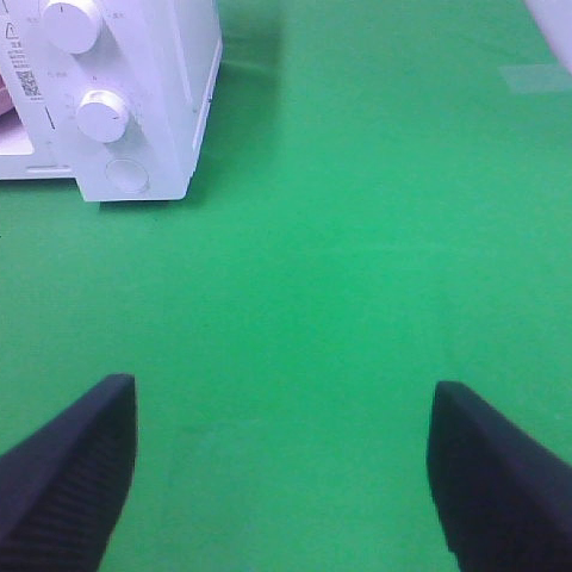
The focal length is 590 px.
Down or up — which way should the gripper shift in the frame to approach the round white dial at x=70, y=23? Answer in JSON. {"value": "up"}
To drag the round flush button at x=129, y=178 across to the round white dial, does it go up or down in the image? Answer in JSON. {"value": "up"}
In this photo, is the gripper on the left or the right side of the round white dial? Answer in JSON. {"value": "right"}
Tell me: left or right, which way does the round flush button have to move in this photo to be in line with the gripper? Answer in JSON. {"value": "right"}
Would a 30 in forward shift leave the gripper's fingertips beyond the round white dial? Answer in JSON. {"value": true}
